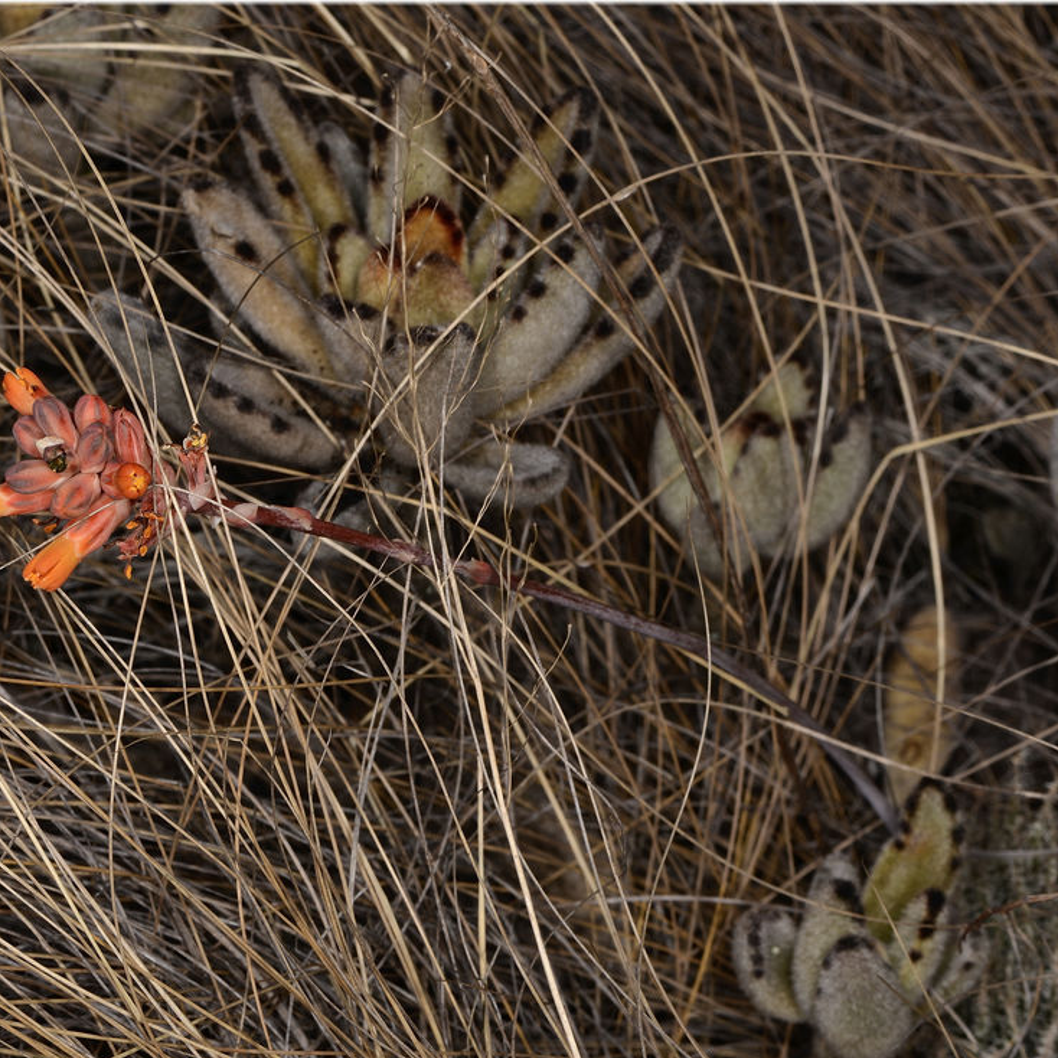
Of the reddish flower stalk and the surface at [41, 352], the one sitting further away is the surface at [41, 352].
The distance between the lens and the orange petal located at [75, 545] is 23.3 centimeters.
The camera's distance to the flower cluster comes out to 23.4 centimeters.
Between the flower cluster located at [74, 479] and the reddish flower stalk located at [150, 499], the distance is 1.6 centimeters.
